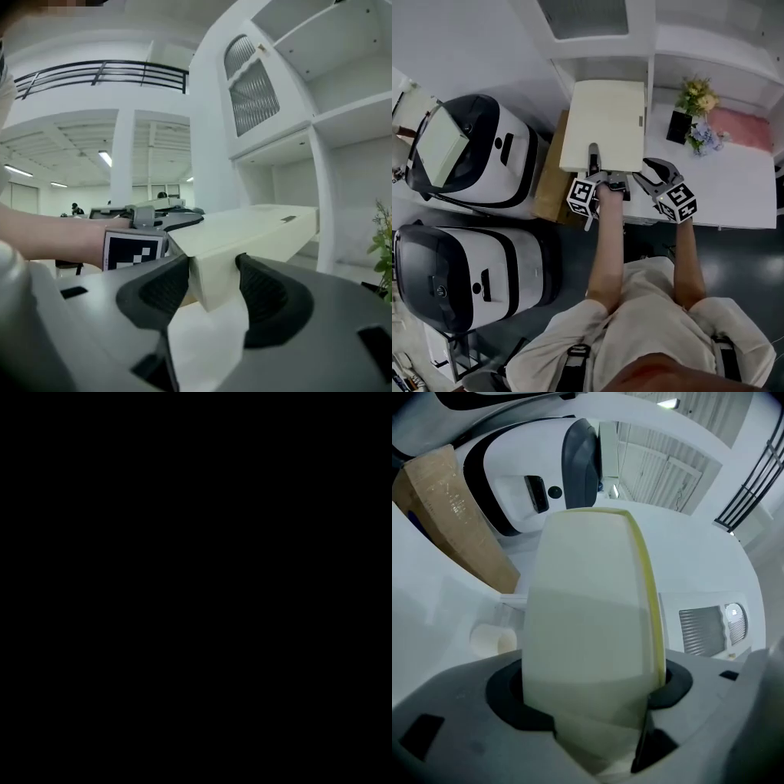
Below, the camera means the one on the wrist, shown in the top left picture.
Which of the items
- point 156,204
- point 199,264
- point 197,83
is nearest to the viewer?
point 199,264

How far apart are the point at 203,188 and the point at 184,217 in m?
1.076

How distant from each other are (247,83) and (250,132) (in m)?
0.192

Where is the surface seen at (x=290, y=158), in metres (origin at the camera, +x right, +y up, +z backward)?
(0.334, 0.136, -0.351)

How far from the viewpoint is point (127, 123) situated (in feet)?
4.344

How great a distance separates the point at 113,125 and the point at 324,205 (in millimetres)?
2754

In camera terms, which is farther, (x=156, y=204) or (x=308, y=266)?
(x=156, y=204)

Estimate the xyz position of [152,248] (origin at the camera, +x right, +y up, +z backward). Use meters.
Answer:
(-0.040, -0.047, -0.105)

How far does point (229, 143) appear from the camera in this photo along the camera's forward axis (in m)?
0.418

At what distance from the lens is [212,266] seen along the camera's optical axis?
0.095m

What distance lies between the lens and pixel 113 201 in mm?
1257

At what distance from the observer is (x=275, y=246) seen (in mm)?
115

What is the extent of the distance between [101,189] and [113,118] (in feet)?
14.388

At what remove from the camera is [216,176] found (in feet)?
3.307

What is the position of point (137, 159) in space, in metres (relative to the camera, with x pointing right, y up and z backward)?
(-1.623, 1.003, -3.273)

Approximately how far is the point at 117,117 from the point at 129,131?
0.252 meters

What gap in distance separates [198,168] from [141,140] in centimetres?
176.9

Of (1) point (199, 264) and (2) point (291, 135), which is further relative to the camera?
(2) point (291, 135)

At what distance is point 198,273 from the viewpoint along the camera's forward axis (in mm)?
94

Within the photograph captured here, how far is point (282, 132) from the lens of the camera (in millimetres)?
232

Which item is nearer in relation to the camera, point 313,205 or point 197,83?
point 313,205

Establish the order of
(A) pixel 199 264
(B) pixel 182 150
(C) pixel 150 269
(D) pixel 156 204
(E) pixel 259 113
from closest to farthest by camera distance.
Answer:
(C) pixel 150 269 < (A) pixel 199 264 < (E) pixel 259 113 < (D) pixel 156 204 < (B) pixel 182 150

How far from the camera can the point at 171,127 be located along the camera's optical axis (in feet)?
7.110
